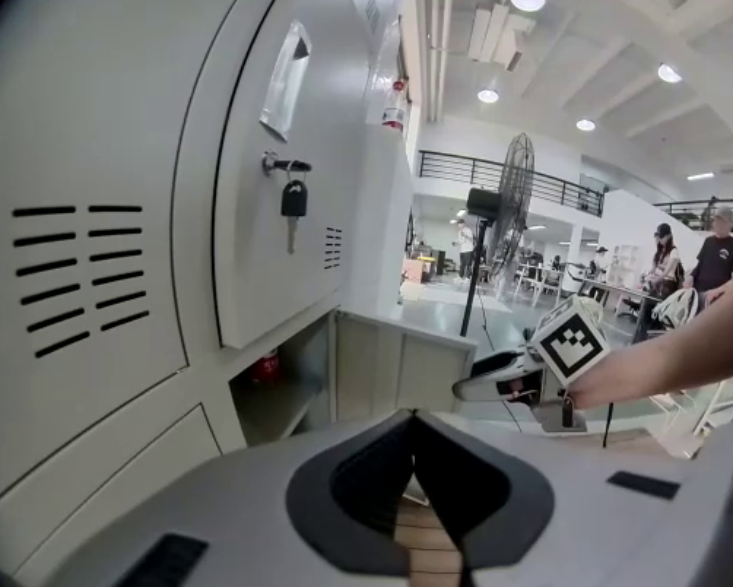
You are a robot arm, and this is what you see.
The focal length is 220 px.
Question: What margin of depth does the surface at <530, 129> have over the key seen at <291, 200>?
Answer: 3.56 meters

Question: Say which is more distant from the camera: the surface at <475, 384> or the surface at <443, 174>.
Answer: the surface at <443, 174>

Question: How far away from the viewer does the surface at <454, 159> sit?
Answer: 4.70 meters

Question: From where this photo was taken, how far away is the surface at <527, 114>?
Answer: 3.57 meters

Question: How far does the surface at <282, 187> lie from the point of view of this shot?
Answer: 0.19 meters

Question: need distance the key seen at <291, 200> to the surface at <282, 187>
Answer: 0.05 meters

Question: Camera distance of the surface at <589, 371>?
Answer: 0.16 meters

